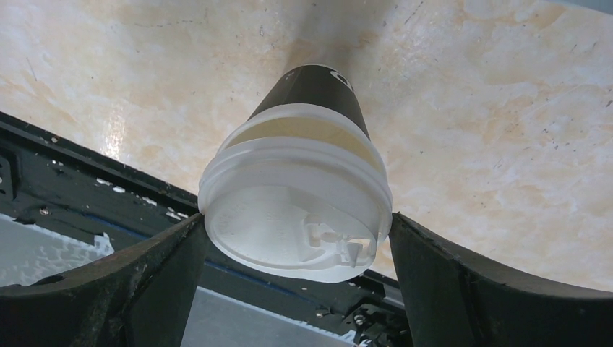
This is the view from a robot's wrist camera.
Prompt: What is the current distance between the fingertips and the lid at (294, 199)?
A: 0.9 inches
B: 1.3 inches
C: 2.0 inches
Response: B: 1.3 inches

